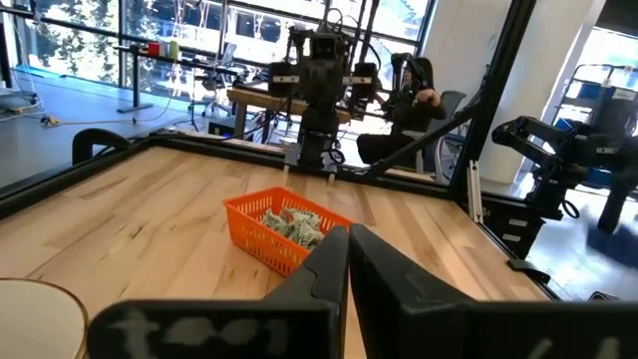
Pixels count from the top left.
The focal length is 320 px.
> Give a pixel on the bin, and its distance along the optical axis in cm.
(261, 236), 38 cm
